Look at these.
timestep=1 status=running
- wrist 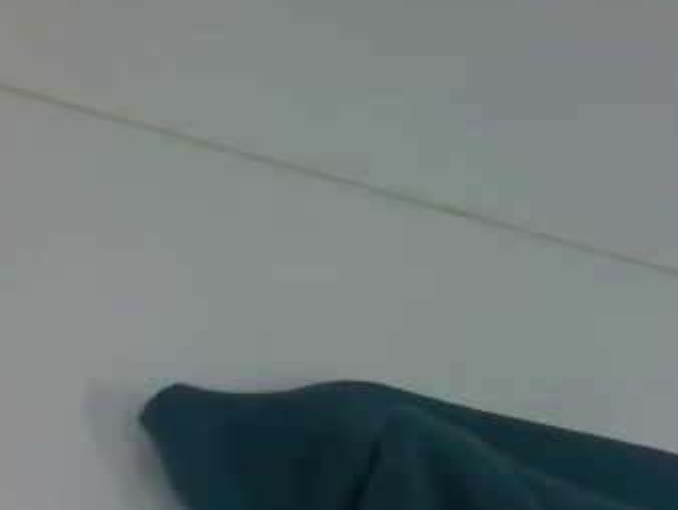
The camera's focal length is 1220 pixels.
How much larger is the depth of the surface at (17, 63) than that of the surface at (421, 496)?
5.8 centimeters.

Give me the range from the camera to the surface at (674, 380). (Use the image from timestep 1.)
35.1 centimeters.

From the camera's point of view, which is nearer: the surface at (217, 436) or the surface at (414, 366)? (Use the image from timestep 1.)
The surface at (217, 436).

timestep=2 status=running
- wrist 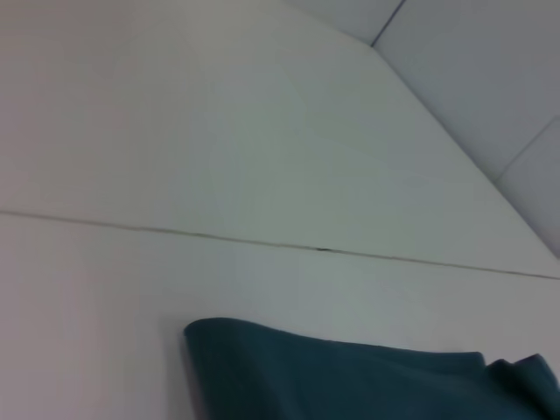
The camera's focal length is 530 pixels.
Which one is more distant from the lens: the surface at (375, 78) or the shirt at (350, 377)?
The surface at (375, 78).

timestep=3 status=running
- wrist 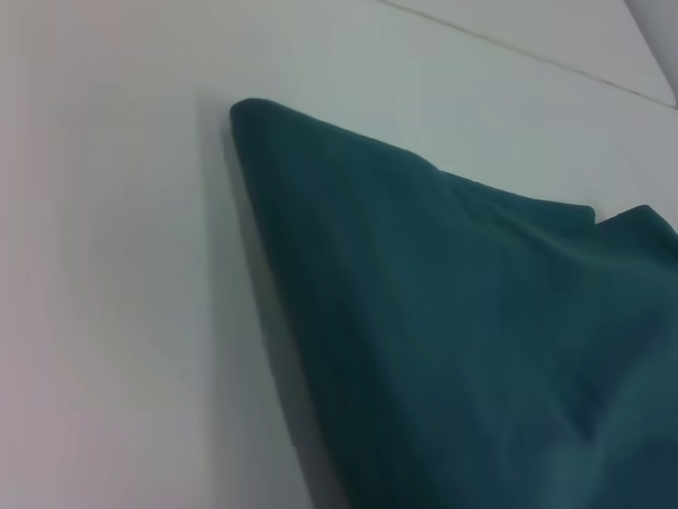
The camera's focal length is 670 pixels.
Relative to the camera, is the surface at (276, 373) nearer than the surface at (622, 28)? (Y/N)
Y.

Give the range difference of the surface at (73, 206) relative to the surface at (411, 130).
-14.4 centimeters.

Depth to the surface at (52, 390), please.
17.1 centimeters.

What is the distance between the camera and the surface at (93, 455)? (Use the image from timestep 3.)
16.9 centimeters.

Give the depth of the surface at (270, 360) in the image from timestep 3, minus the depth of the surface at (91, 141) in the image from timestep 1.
-10.0 centimeters.

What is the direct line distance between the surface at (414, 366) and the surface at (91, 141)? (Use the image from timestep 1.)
10.2 centimeters.

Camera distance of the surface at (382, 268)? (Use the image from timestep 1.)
33.2 centimeters.

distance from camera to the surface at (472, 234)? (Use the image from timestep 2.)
63.7 centimeters.

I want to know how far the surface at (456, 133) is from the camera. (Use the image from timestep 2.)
92.0 centimeters.

